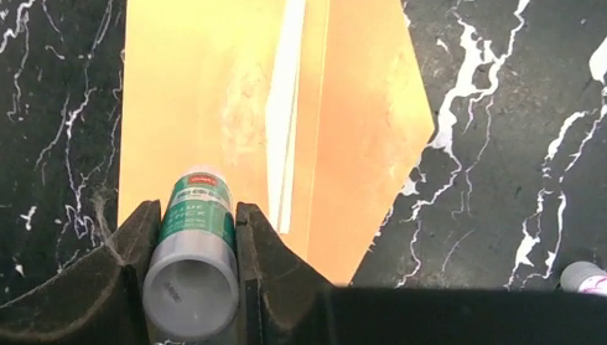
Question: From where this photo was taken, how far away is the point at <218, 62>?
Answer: approx. 11.2 in

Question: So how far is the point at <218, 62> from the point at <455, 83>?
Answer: approx. 4.8 in

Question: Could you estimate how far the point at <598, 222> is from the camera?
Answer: approx. 11.3 in

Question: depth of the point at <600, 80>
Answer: approx. 10.9 in

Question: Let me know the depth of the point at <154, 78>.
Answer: approx. 11.4 in

